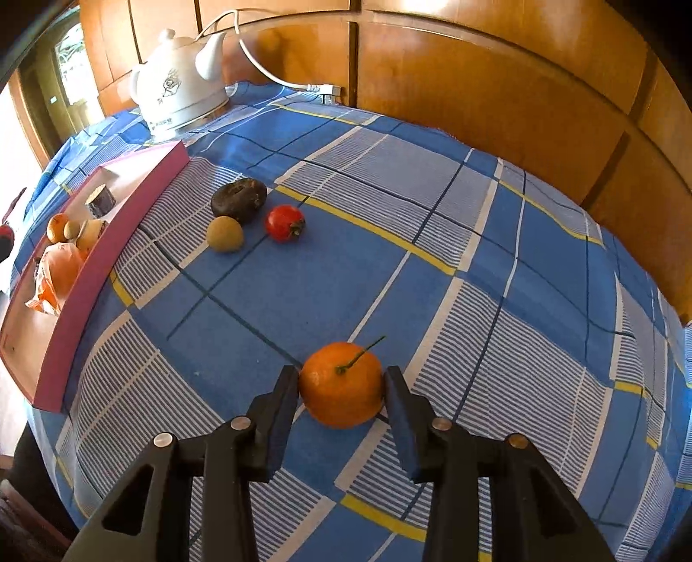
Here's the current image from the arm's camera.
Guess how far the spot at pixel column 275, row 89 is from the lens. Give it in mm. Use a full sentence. The estimated depth of the spot at pixel column 275, row 89 from the camera is 358 mm.
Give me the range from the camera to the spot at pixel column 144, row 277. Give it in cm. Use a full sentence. The spot at pixel column 144, row 277 appears at a camera distance of 16.0 cm.
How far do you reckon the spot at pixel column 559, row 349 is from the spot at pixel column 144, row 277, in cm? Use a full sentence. A straight line from the spot at pixel column 559, row 349 to the spot at pixel column 144, row 277 would be 31.4 cm long.
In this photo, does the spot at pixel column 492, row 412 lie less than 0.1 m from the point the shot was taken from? No
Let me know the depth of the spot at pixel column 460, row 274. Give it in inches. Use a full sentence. Along the camera's viewing axis, the spot at pixel column 460, row 274 is 6.8 in out.
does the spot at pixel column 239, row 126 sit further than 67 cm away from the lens No
